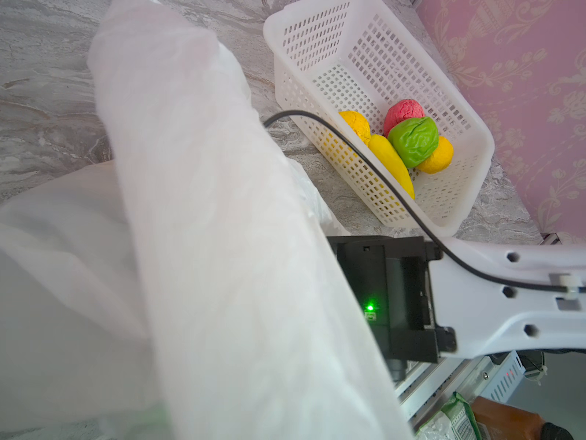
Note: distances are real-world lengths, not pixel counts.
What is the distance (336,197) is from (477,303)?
0.903 feet

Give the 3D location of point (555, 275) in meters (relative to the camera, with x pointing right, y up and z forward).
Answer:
(0.130, -0.025, 0.114)

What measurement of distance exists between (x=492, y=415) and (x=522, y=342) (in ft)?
1.071

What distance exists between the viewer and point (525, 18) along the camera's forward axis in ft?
1.718

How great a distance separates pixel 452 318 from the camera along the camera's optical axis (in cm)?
12.8

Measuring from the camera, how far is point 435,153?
40.6 cm

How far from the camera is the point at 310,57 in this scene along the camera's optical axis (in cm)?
41.3

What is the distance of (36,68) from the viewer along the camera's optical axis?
0.300 m

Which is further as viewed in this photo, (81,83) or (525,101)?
(525,101)

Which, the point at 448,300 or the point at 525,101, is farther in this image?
the point at 525,101

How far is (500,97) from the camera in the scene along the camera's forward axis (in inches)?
23.71

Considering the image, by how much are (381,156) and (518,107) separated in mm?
503

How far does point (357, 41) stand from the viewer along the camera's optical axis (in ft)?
1.438

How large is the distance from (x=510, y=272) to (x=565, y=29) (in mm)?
708

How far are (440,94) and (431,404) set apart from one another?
45.2 cm

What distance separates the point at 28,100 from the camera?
0.289 meters

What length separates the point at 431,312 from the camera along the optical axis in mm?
134

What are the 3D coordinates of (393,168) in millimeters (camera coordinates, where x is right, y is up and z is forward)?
(157, 75, 372)

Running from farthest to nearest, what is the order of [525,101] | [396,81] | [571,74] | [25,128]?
[525,101]
[571,74]
[396,81]
[25,128]

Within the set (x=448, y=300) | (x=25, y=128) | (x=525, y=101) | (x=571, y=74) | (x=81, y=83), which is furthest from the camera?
(x=525, y=101)

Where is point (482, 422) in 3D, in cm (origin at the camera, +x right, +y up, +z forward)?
(26.6, -26.4, 33.2)

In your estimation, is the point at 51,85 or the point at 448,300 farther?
the point at 51,85

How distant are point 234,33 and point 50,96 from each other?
0.872 ft
